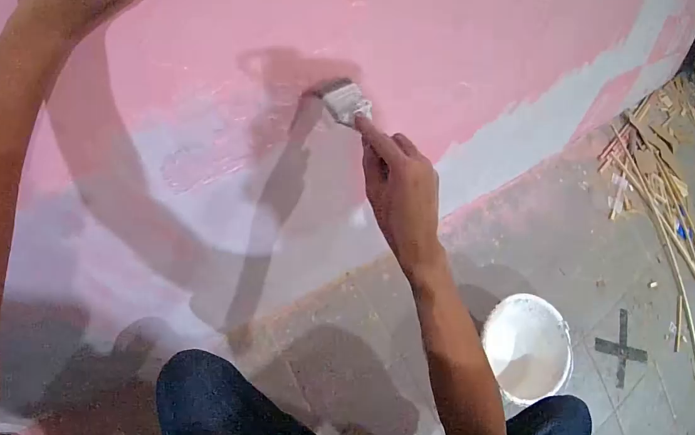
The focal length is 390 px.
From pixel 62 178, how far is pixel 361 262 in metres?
0.914

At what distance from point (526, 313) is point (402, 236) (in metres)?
0.785

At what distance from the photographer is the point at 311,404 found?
0.996m

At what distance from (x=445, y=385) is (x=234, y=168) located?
39.9cm

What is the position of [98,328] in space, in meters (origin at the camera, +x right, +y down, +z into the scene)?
(-0.504, 0.222, 0.642)

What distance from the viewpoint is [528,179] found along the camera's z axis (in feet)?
4.637

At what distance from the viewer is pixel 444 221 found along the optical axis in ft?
4.247

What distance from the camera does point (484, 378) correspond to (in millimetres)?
398

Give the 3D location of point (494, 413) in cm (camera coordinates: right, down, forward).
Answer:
(18.5, 21.5, 38.6)

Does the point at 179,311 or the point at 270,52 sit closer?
the point at 270,52

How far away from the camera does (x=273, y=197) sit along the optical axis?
0.660m

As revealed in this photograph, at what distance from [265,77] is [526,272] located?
1.169 meters

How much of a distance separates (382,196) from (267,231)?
0.376 metres

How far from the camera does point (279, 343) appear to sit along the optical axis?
1.064 m

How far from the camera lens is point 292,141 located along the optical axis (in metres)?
0.557

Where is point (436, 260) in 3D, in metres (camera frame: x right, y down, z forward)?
(0.095, 0.043, 0.401)

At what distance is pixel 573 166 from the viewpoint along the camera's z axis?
1.497 m

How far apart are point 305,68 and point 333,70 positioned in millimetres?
42

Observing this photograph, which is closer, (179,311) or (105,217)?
(105,217)

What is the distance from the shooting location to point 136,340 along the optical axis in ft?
2.485
